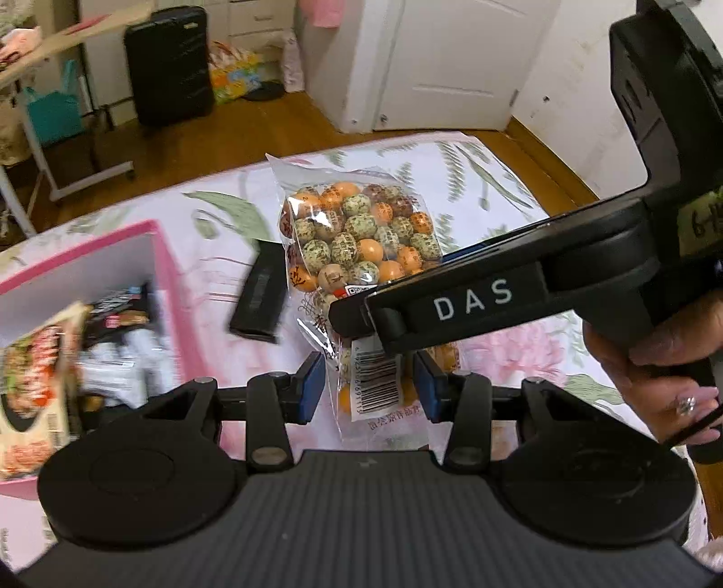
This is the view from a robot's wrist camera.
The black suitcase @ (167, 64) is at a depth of 38.9 in.
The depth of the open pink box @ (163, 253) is 10.0 in.
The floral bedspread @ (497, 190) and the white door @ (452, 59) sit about 41.7 in from each other.
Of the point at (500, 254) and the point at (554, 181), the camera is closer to the point at (500, 254).
